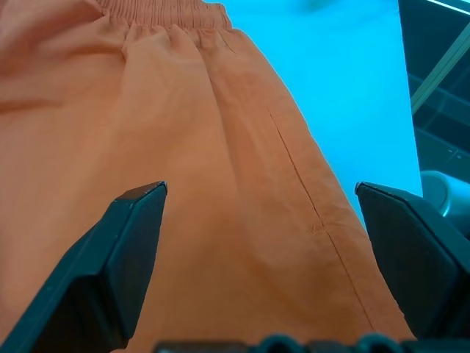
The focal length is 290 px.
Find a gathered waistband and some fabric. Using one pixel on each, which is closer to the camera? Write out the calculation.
Gathered waistband: pixel (188, 14), depth ≈ 21.5 cm
Fabric: pixel (272, 209), depth ≈ 13.3 cm
Comparison: 13.3 < 21.5
Answer: fabric
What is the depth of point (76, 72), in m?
0.171
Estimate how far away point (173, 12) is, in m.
0.212
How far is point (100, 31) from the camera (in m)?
0.192
